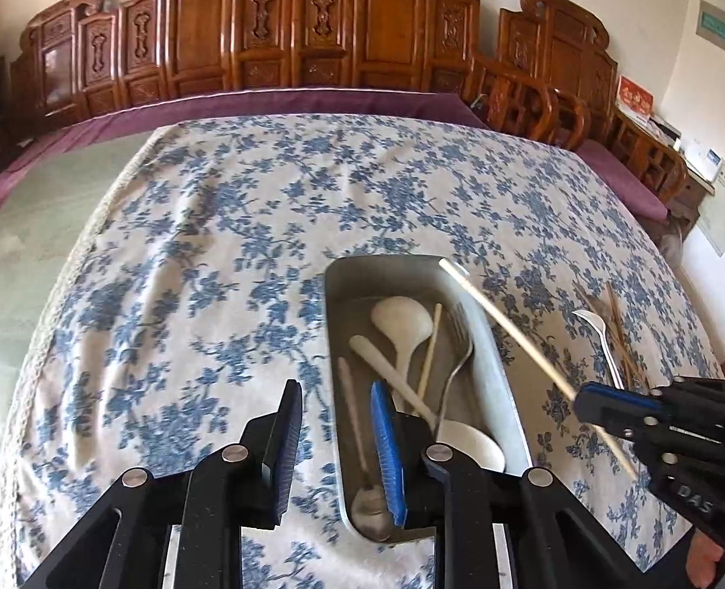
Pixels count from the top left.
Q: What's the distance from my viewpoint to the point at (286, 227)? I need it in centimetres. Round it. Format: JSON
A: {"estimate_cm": 36}
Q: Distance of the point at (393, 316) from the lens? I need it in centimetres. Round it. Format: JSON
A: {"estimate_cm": 28}
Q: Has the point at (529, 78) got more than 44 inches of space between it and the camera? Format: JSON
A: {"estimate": false}
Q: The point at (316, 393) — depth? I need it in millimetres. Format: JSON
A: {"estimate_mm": 249}
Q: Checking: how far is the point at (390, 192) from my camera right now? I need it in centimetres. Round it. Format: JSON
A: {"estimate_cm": 43}
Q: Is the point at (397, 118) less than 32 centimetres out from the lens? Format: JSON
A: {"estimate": false}
